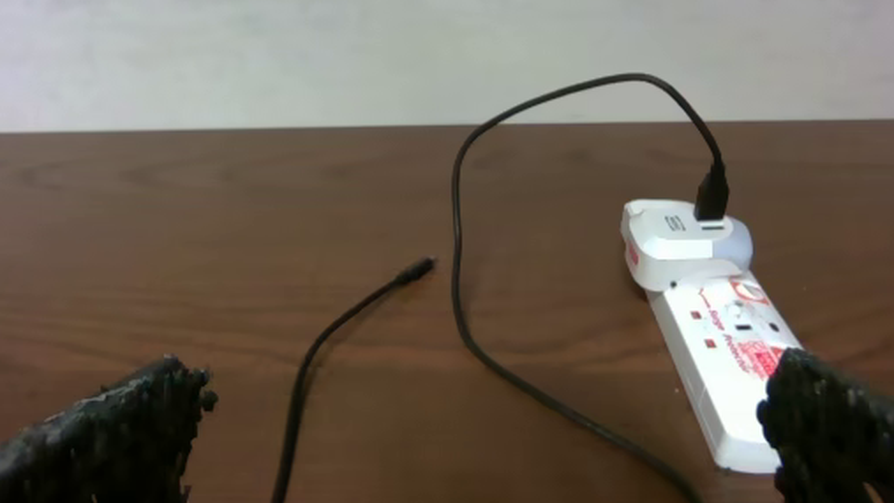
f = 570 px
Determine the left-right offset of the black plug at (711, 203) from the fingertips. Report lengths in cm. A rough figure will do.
right 14cm

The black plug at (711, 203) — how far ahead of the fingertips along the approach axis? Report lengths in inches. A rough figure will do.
about 9in

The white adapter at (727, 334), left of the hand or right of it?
right

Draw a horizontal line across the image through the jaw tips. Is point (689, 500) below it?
yes

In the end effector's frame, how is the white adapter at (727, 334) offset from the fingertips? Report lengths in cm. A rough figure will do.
right 14cm, down 12cm, forward 18cm

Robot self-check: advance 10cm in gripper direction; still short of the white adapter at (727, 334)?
yes

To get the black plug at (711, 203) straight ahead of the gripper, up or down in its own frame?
down

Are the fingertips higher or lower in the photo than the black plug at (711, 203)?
lower

